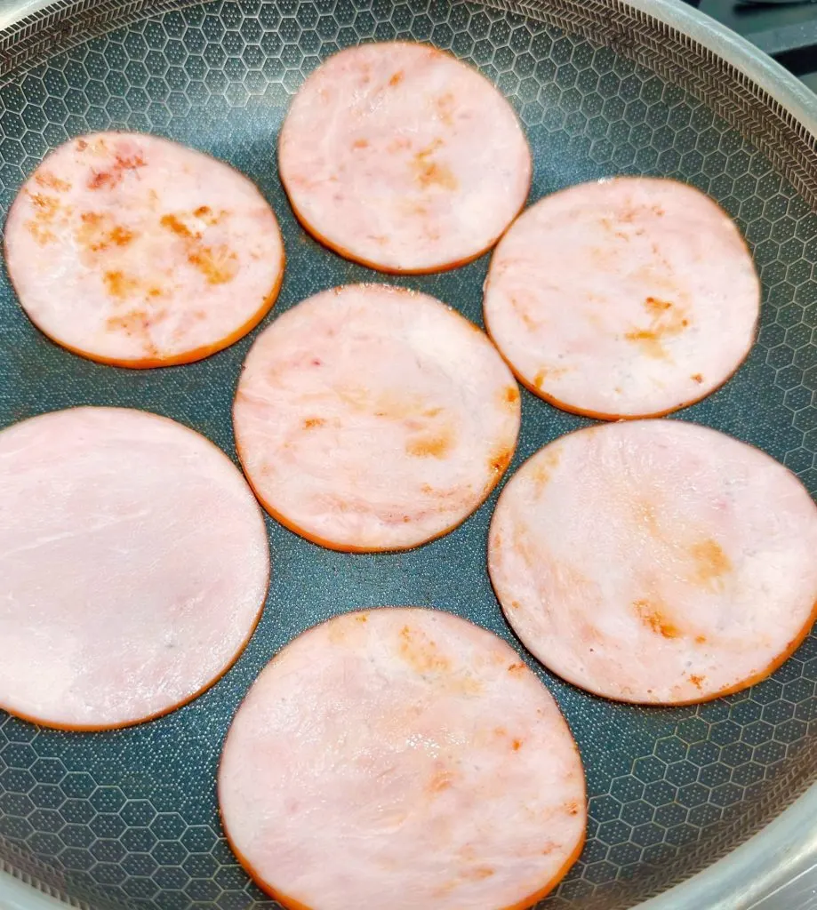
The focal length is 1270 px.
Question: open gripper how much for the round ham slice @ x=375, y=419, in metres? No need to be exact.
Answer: Close to 0.08 m.

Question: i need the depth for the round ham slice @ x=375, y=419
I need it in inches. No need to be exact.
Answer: The round ham slice @ x=375, y=419 sits about 14 in away.

